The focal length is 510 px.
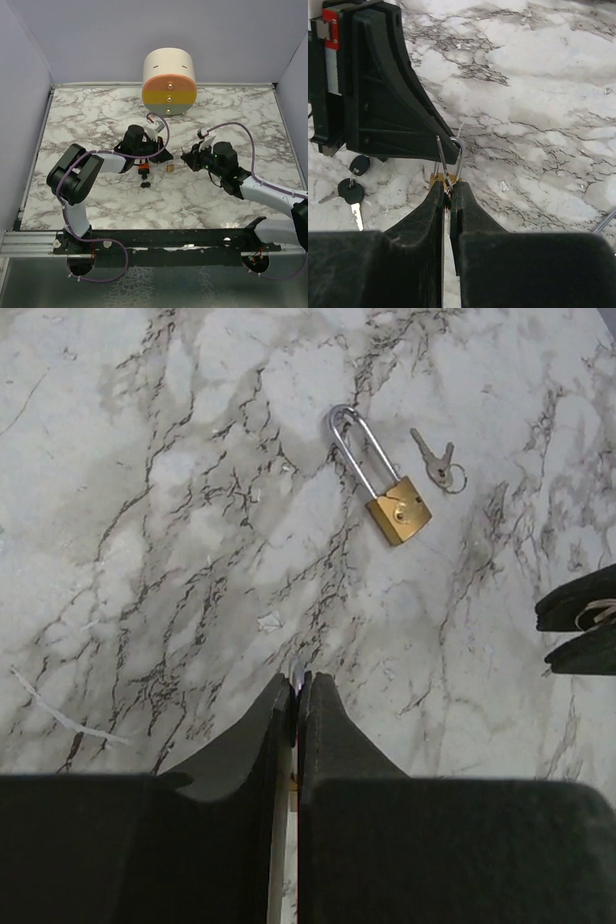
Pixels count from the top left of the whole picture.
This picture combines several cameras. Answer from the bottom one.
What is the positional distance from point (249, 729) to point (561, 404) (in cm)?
41.1

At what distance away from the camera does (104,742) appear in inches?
6.58

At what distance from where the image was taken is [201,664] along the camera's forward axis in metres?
0.191

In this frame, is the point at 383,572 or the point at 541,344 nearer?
the point at 383,572

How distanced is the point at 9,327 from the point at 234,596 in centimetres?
12.1

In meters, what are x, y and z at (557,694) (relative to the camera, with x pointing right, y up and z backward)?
(0.159, -0.050, -0.314)

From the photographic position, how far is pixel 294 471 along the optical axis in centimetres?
23.4

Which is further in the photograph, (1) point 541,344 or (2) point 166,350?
(1) point 541,344

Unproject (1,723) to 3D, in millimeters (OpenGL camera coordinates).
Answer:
(-92, -32, -153)

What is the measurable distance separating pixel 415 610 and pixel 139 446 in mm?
149

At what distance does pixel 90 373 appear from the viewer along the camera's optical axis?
19.0cm

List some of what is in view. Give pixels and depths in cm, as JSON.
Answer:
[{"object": "long shackle", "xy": [357, 467], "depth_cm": 25.0}]

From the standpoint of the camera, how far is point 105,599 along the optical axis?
0.579ft

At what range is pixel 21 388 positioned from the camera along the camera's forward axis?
17.6 cm

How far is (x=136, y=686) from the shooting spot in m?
0.176

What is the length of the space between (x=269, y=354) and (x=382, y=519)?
0.309 feet

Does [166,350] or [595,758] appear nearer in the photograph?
[166,350]

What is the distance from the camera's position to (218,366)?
0.222 m
